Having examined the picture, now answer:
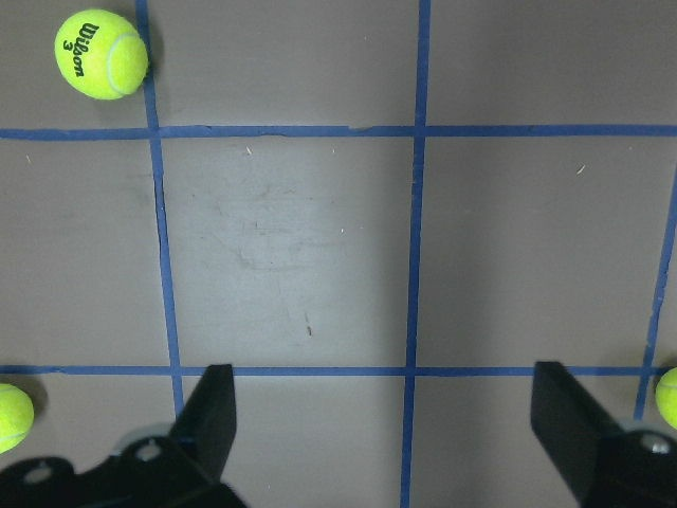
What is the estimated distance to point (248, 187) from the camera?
0.464 metres

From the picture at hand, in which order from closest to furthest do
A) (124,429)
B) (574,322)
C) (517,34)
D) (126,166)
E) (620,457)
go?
(620,457), (517,34), (126,166), (574,322), (124,429)

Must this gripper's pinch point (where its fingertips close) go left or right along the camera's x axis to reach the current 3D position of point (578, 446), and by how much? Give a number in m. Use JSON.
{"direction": "right", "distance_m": 0.042}

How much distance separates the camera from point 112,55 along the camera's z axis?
38.2 centimetres

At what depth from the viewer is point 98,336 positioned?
19.92 inches

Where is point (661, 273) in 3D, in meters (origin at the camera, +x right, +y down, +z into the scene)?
(0.308, 0.021, 0.482)

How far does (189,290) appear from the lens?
19.36 inches

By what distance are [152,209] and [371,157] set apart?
0.213 m

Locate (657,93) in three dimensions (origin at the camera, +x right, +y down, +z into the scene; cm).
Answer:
(27.6, -14.1, 43.7)

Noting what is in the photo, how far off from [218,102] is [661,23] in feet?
1.282

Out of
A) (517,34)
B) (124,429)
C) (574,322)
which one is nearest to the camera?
(517,34)

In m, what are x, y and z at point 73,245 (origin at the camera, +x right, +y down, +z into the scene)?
(-0.266, -0.007, 0.480)

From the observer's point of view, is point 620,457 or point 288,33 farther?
point 288,33

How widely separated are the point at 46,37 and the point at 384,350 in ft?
1.392

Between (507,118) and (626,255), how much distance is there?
0.180 meters

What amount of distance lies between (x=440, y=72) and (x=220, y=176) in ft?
0.720

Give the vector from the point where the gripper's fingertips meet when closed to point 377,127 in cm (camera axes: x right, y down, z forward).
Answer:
(1.6, -15.1, 28.9)

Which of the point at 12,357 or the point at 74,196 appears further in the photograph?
the point at 12,357

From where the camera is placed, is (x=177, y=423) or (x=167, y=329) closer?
(x=177, y=423)

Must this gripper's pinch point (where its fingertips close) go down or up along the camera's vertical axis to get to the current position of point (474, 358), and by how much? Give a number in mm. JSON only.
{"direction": "down", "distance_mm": 70}

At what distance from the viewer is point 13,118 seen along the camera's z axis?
448 mm

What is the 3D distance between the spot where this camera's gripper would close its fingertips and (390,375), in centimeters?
36.8

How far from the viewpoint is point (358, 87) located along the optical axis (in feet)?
1.439

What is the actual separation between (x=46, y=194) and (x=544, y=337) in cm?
50.6

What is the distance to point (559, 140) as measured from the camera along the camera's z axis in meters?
0.449

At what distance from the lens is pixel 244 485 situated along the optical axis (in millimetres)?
553

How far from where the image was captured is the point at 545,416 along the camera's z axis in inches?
5.30
